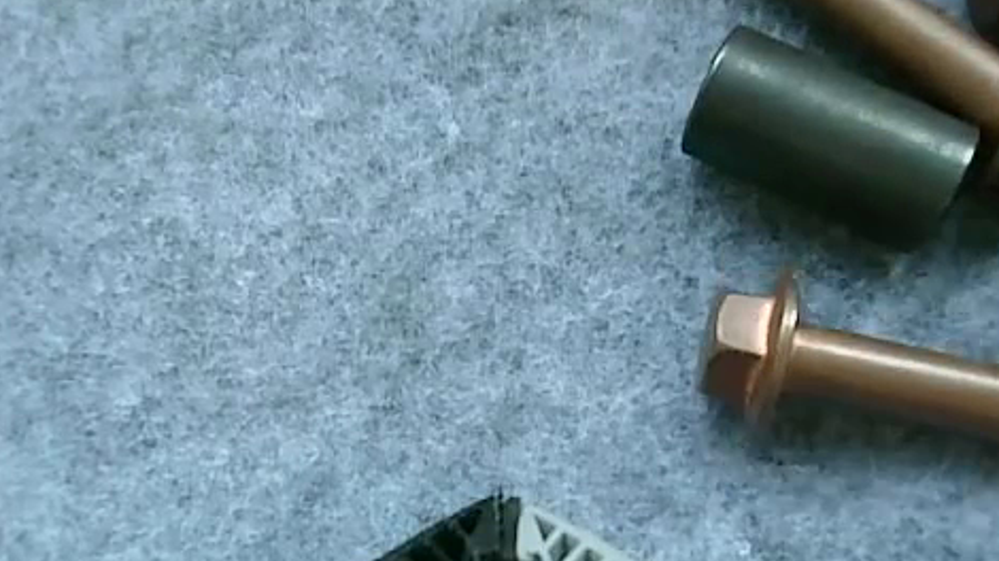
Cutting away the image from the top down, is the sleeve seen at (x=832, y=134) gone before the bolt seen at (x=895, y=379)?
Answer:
Yes
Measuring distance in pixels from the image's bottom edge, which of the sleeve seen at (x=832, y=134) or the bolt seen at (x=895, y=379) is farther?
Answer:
The sleeve
